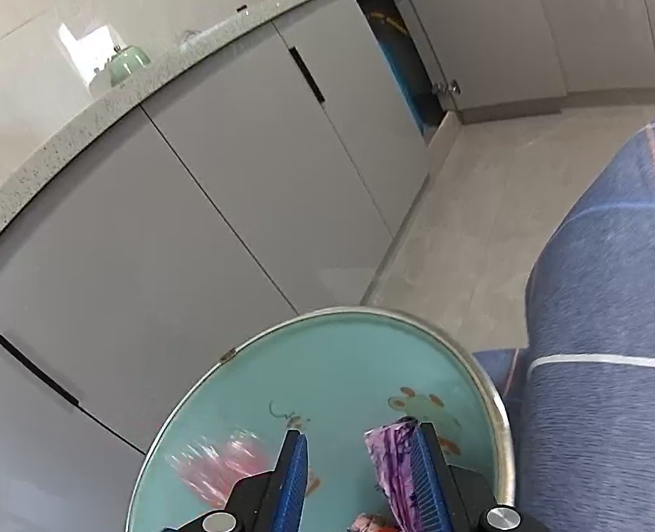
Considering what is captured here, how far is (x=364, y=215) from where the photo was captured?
3.553 feet

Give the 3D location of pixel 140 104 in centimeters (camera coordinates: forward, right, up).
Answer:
(60.7, -28.8, 25.7)

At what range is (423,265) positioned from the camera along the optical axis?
45.98 inches

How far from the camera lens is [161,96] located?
63.6cm

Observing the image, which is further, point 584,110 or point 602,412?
point 584,110

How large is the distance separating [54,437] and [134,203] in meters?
0.350

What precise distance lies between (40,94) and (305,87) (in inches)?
28.53

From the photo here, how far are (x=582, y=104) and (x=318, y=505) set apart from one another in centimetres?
165.2

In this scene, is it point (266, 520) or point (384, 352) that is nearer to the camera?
point (266, 520)

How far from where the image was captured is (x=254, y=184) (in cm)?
80.2

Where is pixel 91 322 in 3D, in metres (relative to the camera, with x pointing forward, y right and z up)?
(0.544, -0.329, -0.068)

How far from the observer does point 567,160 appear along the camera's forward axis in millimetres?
1230

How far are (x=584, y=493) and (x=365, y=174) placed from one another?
103.5 centimetres

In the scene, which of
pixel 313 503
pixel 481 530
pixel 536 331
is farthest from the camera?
pixel 313 503

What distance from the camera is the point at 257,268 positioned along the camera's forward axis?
2.628 ft

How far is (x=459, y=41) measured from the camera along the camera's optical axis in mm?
1439

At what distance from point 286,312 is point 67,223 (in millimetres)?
464

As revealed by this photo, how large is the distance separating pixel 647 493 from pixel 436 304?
964 millimetres

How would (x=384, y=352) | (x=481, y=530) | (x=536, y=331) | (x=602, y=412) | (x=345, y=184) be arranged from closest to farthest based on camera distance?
(x=481, y=530) → (x=602, y=412) → (x=536, y=331) → (x=384, y=352) → (x=345, y=184)

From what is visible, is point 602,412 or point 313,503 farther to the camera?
point 313,503

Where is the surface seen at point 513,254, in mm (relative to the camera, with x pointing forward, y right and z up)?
(1045, 469, 40)

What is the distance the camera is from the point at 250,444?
28.4 centimetres

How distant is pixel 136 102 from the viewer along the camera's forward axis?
0.581 m
